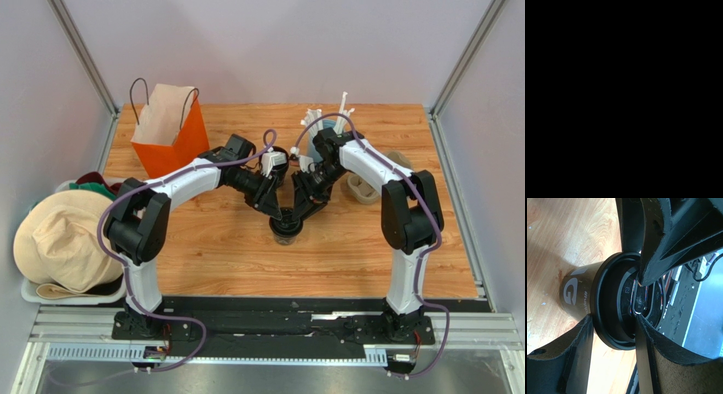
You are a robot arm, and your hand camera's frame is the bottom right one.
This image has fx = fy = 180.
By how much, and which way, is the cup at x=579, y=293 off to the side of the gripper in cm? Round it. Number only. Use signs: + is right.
-3

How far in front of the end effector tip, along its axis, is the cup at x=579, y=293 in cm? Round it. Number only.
3

